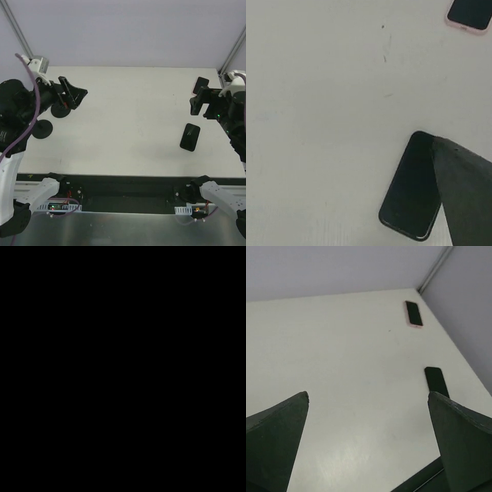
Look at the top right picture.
Work out how far the black phone near [411, 192] is from the camera's viewpoint. (Unit: metres) Format: JSON

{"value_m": 0.513}

camera-to-spot at pixel [364, 37] minus camera-to-spot at pixel [269, 198], in metres? Format: JSON

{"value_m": 0.082}

What's the distance to the spot at pixel [412, 222] from the camera position, in metres? Format: JSON

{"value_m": 0.499}

Judge whether the spot at pixel [400, 98] lies more than 1 metre away from the camera. Format: JSON

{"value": false}

Distance of the spot at pixel [446, 127] from the lens, in metres? Format: JSON

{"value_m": 0.548}

Let me check the distance from the spot at pixel [412, 222] to the black phone near [411, 192]. (Unit: metres) Format: JSON

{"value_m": 0.042}

